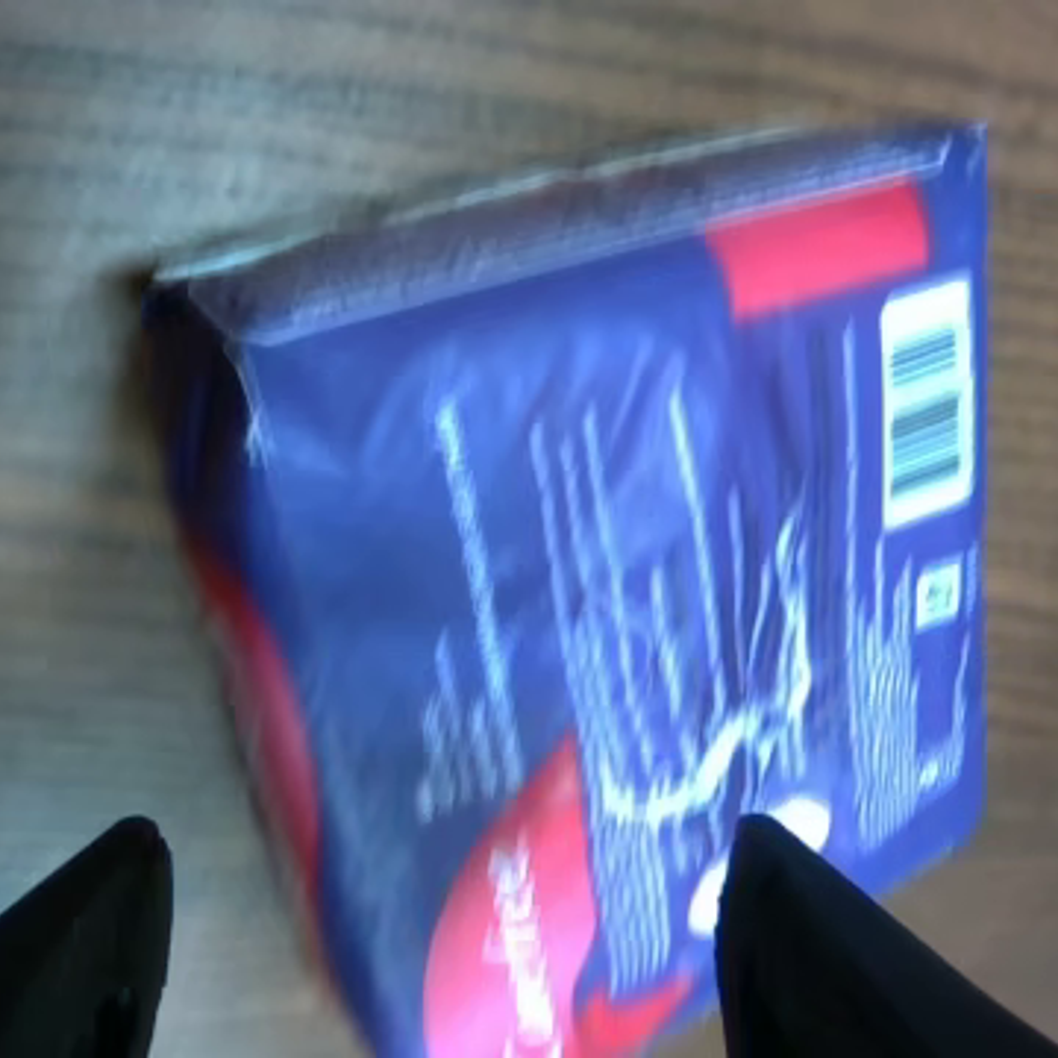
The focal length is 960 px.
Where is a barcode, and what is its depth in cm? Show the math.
Pixel: (930, 312)
Edge pixels: (928, 289), (928, 515)
Span in pixels = 515 - 289 = 226 px
Actual span ~ 3.3 cm
Distance from the camera = focal length * actual span / span in pixels = 960 * 3.3 / 226 = 14.0 cm
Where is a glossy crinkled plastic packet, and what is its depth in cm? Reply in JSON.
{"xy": [577, 407], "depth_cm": 11.1}
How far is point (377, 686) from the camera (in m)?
0.110
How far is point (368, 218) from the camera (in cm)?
15.5
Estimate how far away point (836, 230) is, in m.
0.124
